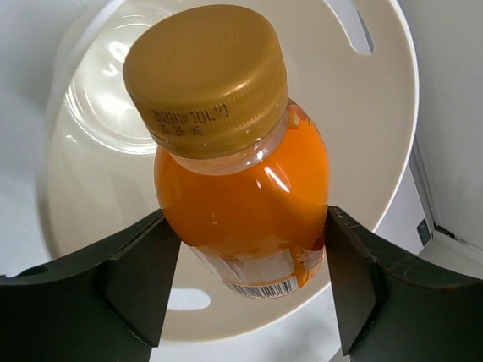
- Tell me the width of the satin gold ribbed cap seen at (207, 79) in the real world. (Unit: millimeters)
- 36 mm.
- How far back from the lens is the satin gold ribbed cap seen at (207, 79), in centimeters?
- 7.2 cm.
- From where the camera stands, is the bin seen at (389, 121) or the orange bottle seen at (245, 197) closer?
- The orange bottle.
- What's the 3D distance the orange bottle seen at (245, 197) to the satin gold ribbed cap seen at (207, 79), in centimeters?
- 3.9 cm.
